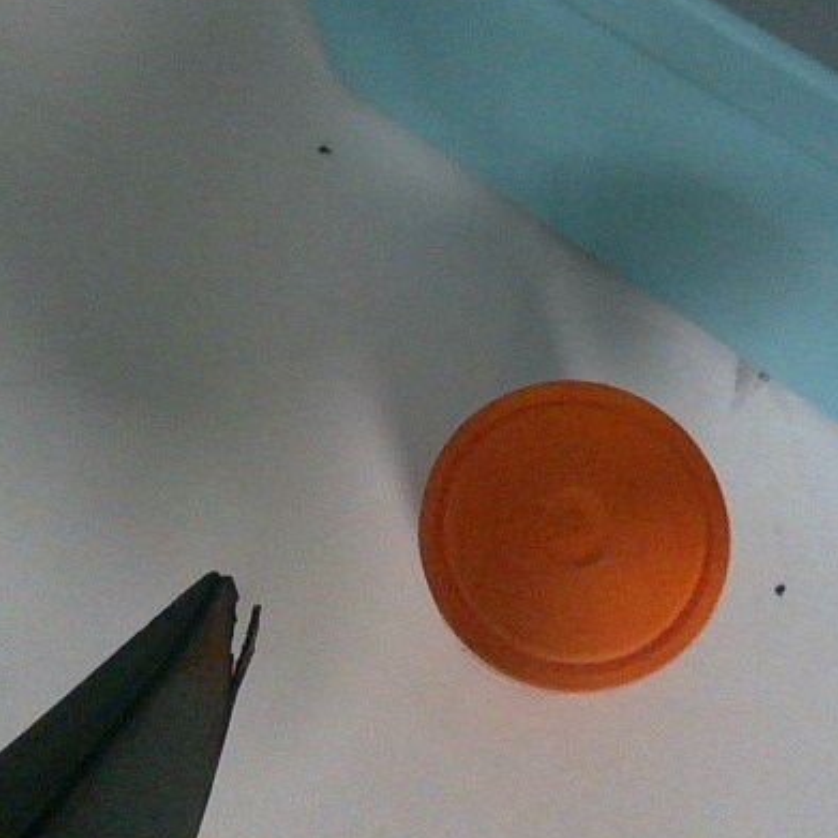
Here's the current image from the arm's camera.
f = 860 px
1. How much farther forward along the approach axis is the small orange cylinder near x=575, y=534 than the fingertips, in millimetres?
22 millimetres from the fingertips.
